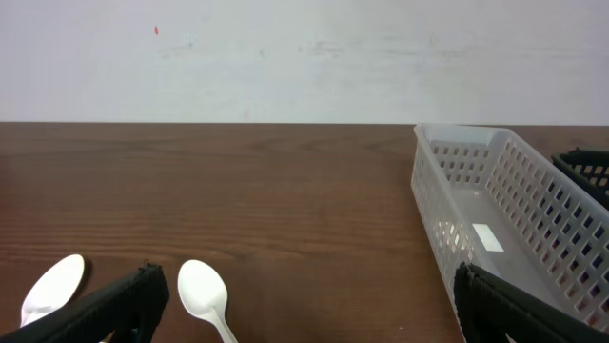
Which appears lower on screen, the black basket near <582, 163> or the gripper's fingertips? the gripper's fingertips
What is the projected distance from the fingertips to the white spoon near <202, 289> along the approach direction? roughly 129 millimetres
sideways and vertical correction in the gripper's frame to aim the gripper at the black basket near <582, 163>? right: 328 millimetres and down: 79 millimetres
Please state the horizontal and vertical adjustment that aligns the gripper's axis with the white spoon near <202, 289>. left: 93 millimetres and down: 141 millimetres
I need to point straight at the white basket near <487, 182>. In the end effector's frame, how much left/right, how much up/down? right: 248 millimetres and down: 127 millimetres
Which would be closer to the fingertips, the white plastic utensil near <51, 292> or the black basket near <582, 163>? the white plastic utensil
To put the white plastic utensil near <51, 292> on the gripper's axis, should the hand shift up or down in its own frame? down
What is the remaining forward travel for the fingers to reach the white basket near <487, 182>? roughly 304 millimetres
